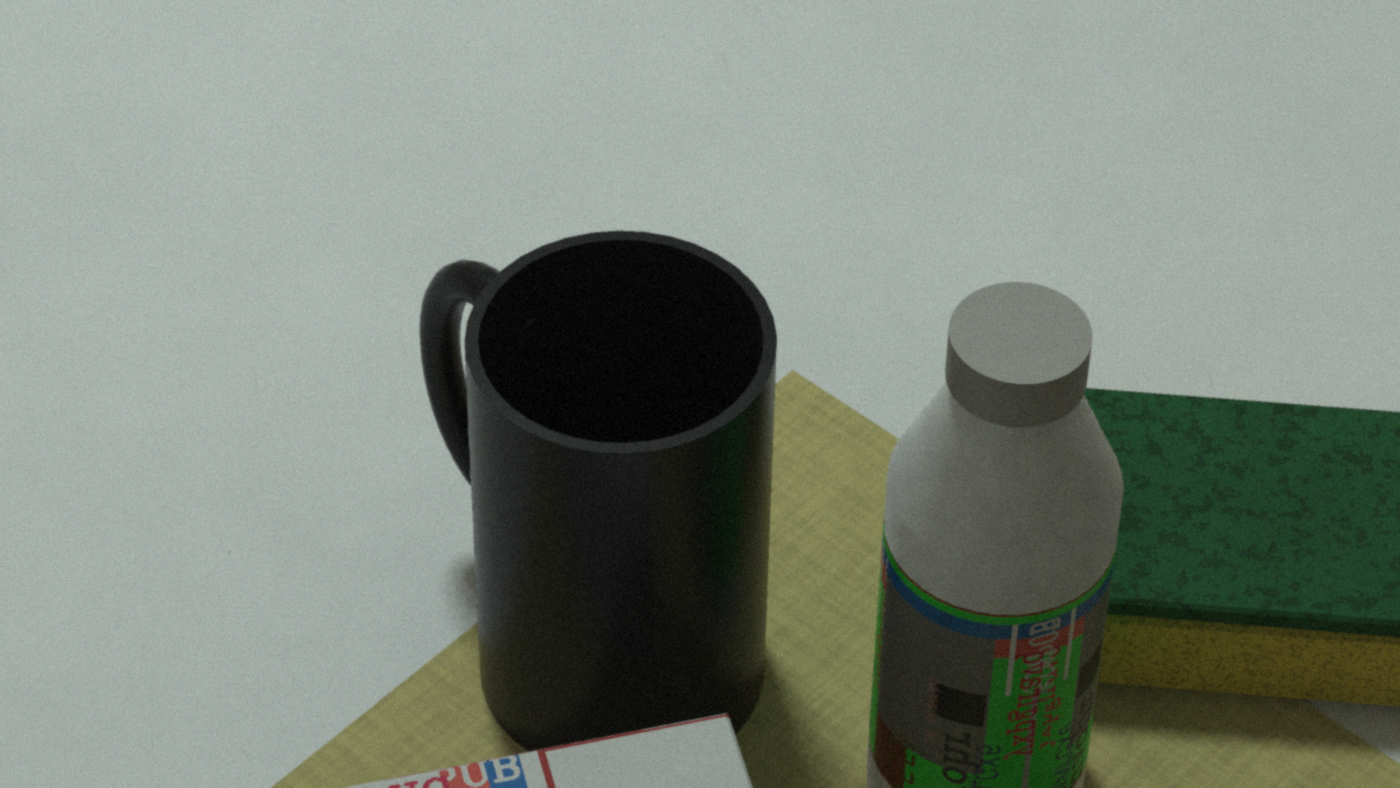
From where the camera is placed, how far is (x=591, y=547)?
0.84 m

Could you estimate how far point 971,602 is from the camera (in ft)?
2.69

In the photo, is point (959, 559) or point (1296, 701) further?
point (1296, 701)

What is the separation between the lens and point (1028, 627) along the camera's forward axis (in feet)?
2.70

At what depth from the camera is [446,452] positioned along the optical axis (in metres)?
0.97

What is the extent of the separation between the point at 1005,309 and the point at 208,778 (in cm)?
23.3

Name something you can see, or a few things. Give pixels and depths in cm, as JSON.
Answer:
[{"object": "bottle", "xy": [996, 558], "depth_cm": 80.9}]

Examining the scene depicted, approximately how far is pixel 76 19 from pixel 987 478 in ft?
1.29

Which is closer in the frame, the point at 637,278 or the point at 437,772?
the point at 437,772

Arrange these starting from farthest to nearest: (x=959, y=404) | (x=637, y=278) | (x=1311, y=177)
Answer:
(x=1311, y=177) > (x=637, y=278) > (x=959, y=404)

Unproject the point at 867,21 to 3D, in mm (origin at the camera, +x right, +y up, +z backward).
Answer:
(48, 107, -1092)

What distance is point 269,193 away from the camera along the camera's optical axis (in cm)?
103.9

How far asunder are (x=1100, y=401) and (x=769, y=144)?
0.507ft

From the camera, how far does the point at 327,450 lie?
973 millimetres

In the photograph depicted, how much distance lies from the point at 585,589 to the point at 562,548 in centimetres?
1.3

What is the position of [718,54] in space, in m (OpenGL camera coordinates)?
(0.005, 0.096, -1.081)

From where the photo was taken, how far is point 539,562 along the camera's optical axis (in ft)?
2.80

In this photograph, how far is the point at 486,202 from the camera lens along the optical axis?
103.8 centimetres
